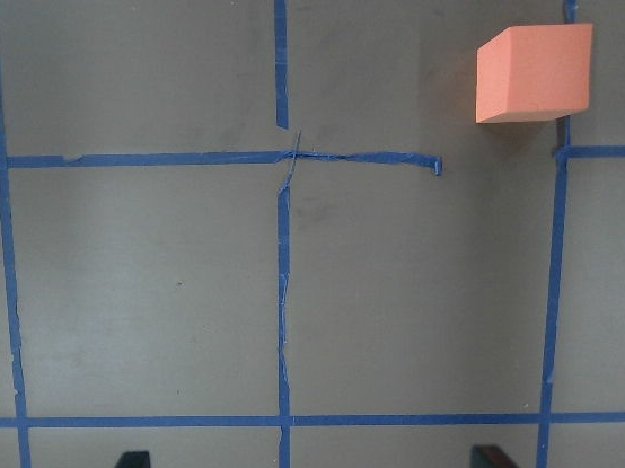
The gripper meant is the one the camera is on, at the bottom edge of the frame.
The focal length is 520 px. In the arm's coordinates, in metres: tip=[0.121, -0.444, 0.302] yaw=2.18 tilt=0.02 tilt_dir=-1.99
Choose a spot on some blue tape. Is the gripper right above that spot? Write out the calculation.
Blue tape: pixel (282, 34)
Where the gripper would land: (289, 306)
Gap right in the image ≈ -0.001 m
Gap up in the image ≈ 0.231 m
Image right, in the arm's axes = (cos(yaw), sin(yaw)) = (cos(2.18), sin(2.18)) = (-0.572, 0.820)
Image up, in the arm's axes = (-sin(yaw), cos(yaw)) = (-0.820, -0.572)
Move = gap right · image right + gap up · image up = -0.001 · (-0.572, 0.820) + 0.231 · (-0.820, -0.572) = (-0.189, -0.133) m
Goal = tip + move = (0.121, -0.444) + (-0.189, -0.133) = (-0.068, -0.577) m
Length of the move = √((-0.189)² + (-0.133)²) = 0.231 m
Lined up (within 0.02 m)? 0.231 ≥ 0.02, so no
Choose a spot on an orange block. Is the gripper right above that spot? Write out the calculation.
Orange block: pixel (533, 70)
Where the gripper would land: (289, 306)
Gap right in the image ≈ 0.181 m
Gap up in the image ≈ 0.181 m
Image right, in the arm's axes = (cos(yaw), sin(yaw)) = (cos(2.18), sin(2.18)) = (-0.572, 0.820)
Image up, in the arm's axes = (-sin(yaw), cos(yaw)) = (-0.820, -0.572)
Move = gap right · image right + gap up · image up = 0.181 · (-0.572, 0.820) + 0.181 · (-0.820, -0.572) = (-0.252, 0.045) m
Goal = tip + move = (0.121, -0.444) + (-0.252, 0.045) = (-0.131, -0.399) m
Length of the move = √((-0.252)² + 0.045²) = 0.256 m
Lined up (within 0.02 m)? 0.256 ≥ 0.02, so no
